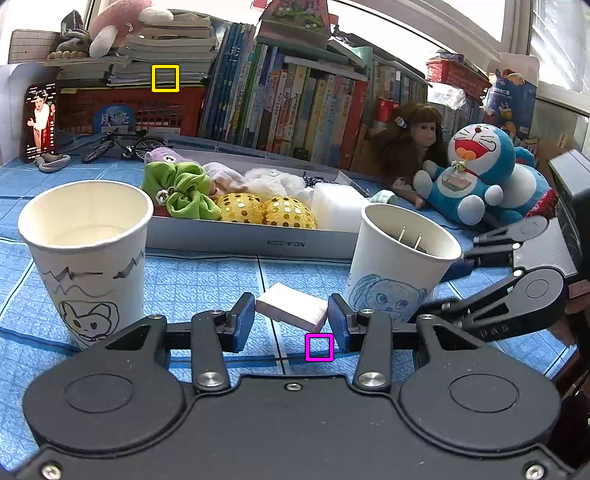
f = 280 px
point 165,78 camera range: 42.1 centimeters
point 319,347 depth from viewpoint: 18.2 centimeters
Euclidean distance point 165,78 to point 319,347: 51.3 centimeters
